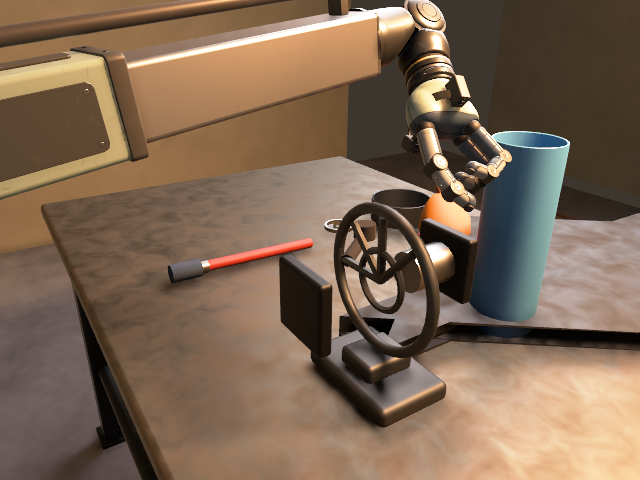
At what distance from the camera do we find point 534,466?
62.7 centimetres

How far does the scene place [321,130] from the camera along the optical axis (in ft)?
12.739

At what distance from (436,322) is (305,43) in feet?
1.147

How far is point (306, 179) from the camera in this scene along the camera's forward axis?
166.1 cm

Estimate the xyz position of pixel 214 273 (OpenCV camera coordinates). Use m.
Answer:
(-0.214, 0.068, 1.073)

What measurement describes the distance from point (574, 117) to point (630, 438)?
165.48 inches

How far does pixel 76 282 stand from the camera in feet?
3.416

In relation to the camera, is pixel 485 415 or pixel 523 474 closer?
pixel 523 474

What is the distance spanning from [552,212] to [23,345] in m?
2.169

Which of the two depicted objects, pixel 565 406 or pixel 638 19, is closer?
pixel 565 406

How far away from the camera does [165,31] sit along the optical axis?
10.053 feet

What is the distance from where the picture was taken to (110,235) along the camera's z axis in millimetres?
1245

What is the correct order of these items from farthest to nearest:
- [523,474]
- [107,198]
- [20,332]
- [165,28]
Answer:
[165,28] → [20,332] → [107,198] → [523,474]

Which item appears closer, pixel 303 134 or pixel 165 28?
pixel 165 28

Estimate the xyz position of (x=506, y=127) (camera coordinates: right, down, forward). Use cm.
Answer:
(172.7, -104.1, 489.0)

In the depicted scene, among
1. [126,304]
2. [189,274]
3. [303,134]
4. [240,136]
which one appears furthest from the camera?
[303,134]

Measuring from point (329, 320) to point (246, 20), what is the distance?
3.093 m

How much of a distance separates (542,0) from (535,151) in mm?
4318

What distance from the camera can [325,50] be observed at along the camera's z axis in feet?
1.815

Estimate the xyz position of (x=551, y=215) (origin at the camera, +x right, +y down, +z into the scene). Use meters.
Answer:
(0.344, -0.036, 0.785)

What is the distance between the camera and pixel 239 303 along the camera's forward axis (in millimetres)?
965

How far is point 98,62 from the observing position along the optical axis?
0.406 meters

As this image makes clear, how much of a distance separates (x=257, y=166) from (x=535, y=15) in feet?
8.902
